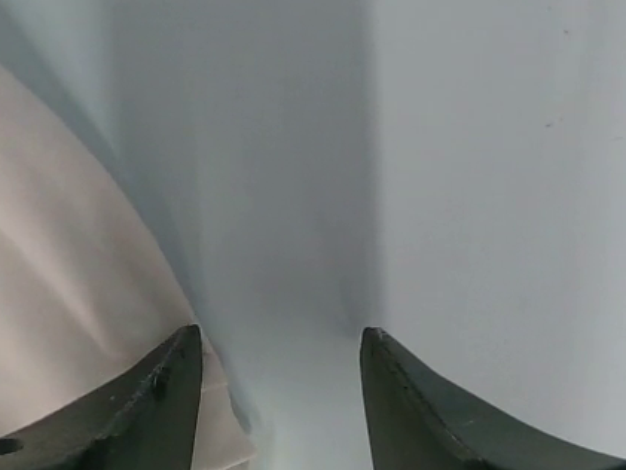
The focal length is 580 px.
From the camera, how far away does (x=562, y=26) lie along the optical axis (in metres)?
0.131

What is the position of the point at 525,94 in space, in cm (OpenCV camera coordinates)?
(4.8, -3.1, 13.5)

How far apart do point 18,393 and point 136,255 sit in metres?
0.047

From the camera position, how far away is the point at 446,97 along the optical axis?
0.133 meters

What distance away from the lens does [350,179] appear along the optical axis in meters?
0.137

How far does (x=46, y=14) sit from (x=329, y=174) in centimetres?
6.8

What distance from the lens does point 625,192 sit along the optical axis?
0.145 m

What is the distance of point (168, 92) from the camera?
0.126 m

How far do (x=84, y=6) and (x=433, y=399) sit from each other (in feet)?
0.334

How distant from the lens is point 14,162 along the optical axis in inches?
4.72

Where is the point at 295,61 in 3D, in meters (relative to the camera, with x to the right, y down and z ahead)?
(-0.004, -0.037, 0.127)

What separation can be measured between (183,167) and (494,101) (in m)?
0.071

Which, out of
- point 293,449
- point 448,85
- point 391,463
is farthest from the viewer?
point 293,449

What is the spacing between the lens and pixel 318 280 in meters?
0.144

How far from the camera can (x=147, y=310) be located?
0.446ft

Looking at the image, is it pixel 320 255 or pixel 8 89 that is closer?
pixel 8 89

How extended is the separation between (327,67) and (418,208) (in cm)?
3.9

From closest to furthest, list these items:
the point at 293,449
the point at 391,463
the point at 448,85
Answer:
1. the point at 391,463
2. the point at 448,85
3. the point at 293,449

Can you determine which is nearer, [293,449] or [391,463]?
[391,463]

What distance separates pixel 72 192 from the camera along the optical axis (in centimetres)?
12.4

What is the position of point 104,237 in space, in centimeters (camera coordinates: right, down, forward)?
(-4.7, 0.1, 12.9)

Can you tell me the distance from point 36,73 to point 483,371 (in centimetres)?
13.2

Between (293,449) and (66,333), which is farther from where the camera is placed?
(293,449)
